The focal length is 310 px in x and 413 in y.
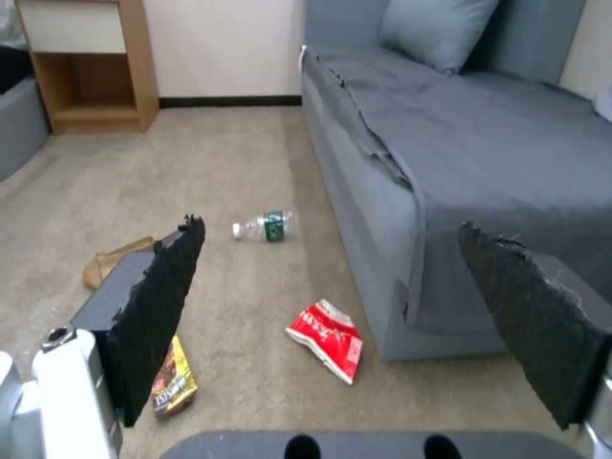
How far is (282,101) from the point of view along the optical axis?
186.1cm

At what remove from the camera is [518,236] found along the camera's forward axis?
47.8 centimetres

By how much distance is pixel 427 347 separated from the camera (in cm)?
63.7

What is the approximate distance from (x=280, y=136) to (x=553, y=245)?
1.225 metres

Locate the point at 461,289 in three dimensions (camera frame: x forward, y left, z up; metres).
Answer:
(0.494, -0.247, -0.070)

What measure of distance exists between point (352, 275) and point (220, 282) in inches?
13.74

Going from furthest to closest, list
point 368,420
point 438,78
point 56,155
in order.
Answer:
point 56,155 → point 438,78 → point 368,420

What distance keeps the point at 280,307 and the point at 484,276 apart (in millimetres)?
668

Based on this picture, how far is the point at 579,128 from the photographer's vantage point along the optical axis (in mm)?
727

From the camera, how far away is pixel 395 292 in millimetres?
559

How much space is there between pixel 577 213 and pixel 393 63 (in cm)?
81.5

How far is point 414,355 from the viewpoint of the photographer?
65.0cm

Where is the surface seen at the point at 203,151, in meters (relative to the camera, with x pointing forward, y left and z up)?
(1.366, 0.459, 0.265)

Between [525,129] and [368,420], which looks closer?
[368,420]

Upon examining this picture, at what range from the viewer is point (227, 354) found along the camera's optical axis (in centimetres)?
65.6

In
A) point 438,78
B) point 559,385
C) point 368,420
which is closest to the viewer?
point 559,385

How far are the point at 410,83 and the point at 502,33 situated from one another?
0.440 m

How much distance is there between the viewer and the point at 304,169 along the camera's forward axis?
1.286 meters

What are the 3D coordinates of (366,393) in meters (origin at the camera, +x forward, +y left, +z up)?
(0.609, -0.117, -0.240)

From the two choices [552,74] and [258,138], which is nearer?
[552,74]

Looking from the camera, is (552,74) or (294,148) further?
(294,148)

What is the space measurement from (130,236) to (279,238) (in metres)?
0.447

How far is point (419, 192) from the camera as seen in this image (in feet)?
1.568
